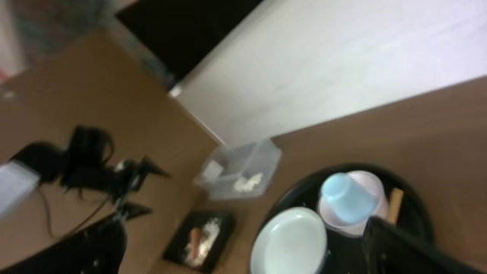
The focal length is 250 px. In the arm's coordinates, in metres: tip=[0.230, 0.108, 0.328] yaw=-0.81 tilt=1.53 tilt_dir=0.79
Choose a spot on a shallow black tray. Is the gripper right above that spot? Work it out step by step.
Shallow black tray: pixel (345, 258)
Where the gripper would land: below the image
Gap right in the image ≈ -0.067 m
Gap up in the image ≈ 0.205 m
Image right, in the arm's axes = (cos(yaw), sin(yaw)) = (cos(-0.81), sin(-0.81)) = (0.689, -0.724)
Image up, in the arm's axes = (-sin(yaw), cos(yaw)) = (0.724, 0.689)
Move = gap right · image right + gap up · image up = -0.067 · (0.689, -0.724) + 0.205 · (0.724, 0.689) = (0.102, 0.190) m
Target = tip + move = (0.230, 0.108) + (0.102, 0.190) = (0.332, 0.298) m
Length of the move = √(0.102² + 0.190²) = 0.216 m
Lined up (within 0.02 m)? 0.216 ≥ 0.02, so no
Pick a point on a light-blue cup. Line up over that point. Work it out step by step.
Light-blue cup: pixel (352, 202)
Where the gripper would land: below the image
Gap right in the image ≈ -0.003 m
Gap up in the image ≈ 0.242 m
Image right, in the arm's axes = (cos(yaw), sin(yaw)) = (cos(-0.81), sin(-0.81)) = (0.689, -0.724)
Image up, in the arm's axes = (-sin(yaw), cos(yaw)) = (0.724, 0.689)
Move = gap right · image right + gap up · image up = -0.003 · (0.689, -0.724) + 0.242 · (0.724, 0.689) = (0.173, 0.169) m
Target = tip + move = (0.230, 0.108) + (0.173, 0.169) = (0.403, 0.277) m
Length of the move = √(0.173² + 0.169²) = 0.242 m
Lined up already (within 0.02 m)? 0.242 ≥ 0.02, so no
